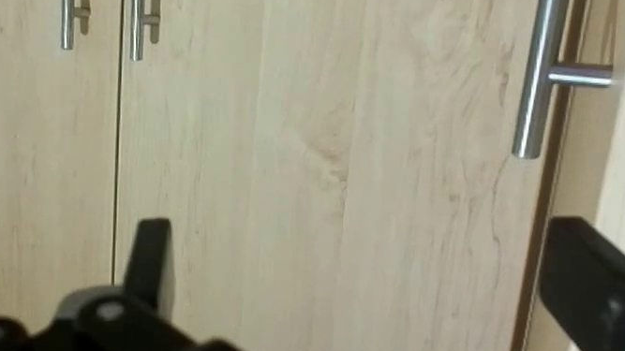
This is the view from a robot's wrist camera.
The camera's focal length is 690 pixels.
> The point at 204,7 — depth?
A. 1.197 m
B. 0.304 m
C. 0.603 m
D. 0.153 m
C.
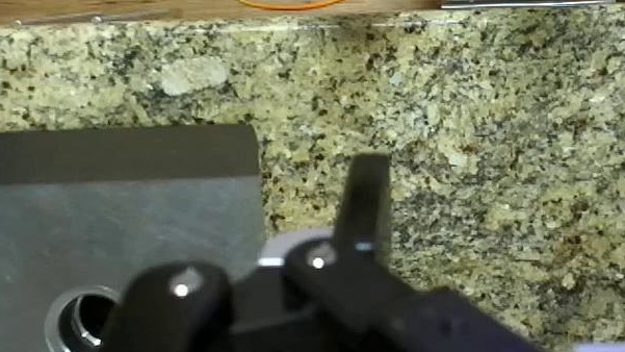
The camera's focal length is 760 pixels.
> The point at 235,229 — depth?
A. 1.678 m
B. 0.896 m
B.
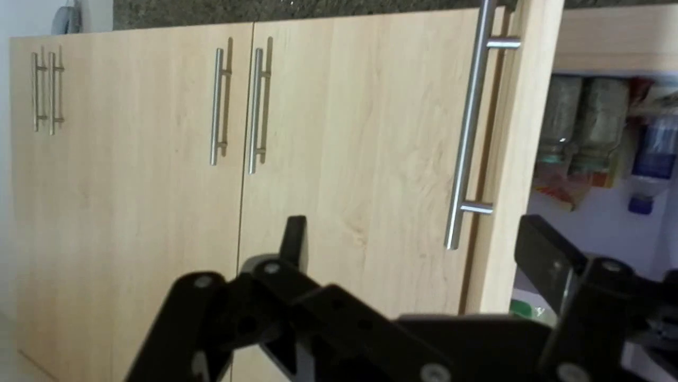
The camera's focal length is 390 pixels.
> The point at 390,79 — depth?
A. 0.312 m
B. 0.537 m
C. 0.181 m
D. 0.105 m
B.
